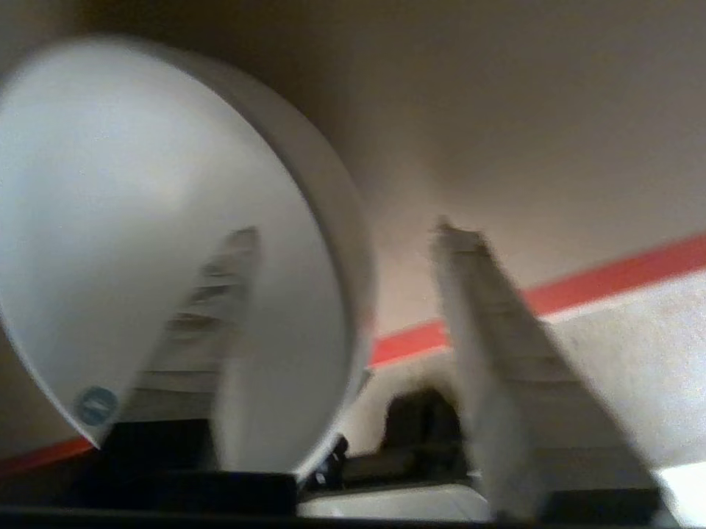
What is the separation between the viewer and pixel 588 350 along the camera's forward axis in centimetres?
63.0

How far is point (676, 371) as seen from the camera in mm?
601

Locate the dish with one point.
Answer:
[118, 206]

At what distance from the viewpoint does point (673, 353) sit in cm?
59.5

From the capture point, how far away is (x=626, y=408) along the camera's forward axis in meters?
0.636
